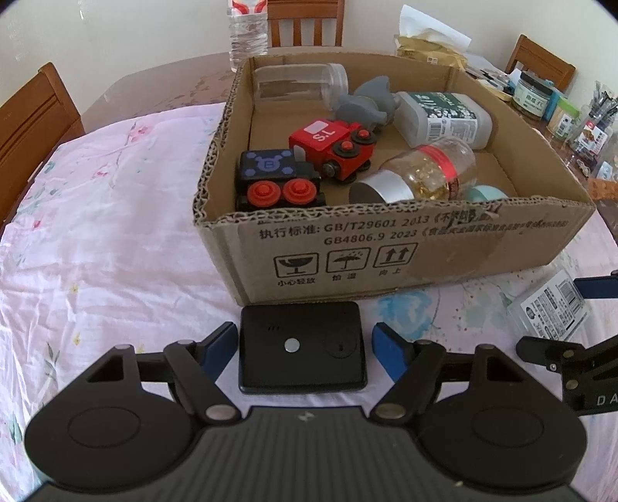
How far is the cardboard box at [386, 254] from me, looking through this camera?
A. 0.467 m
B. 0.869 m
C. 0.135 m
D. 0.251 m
C. 0.135 m
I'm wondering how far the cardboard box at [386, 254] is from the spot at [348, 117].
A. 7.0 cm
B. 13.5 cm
B. 13.5 cm
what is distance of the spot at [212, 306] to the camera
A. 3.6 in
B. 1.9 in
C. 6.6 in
C. 6.6 in
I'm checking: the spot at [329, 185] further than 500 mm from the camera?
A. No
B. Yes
A. No
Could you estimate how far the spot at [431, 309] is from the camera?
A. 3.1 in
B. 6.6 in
B. 6.6 in
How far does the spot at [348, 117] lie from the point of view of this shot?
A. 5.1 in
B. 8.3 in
B. 8.3 in
